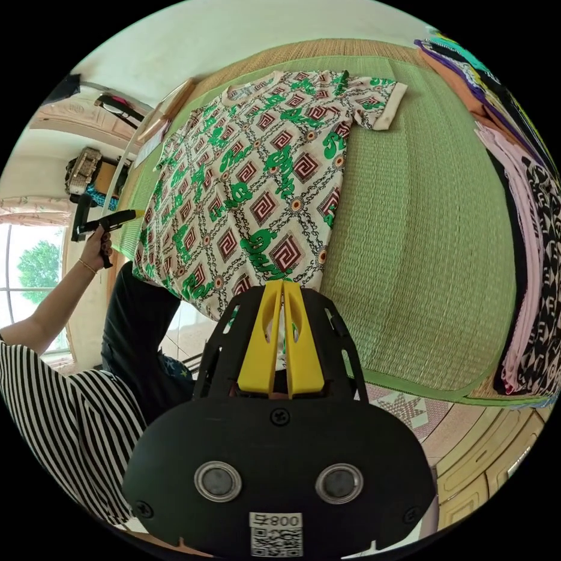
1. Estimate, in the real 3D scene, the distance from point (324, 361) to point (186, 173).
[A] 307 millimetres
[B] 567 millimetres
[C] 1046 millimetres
B
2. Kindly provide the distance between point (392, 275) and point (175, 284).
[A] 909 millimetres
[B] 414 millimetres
B
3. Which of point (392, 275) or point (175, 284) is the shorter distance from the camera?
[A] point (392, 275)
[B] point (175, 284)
A
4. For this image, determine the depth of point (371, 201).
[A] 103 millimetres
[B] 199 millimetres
B
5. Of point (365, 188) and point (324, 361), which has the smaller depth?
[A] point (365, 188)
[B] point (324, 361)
B
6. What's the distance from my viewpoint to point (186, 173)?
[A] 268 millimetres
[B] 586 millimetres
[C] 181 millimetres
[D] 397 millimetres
D
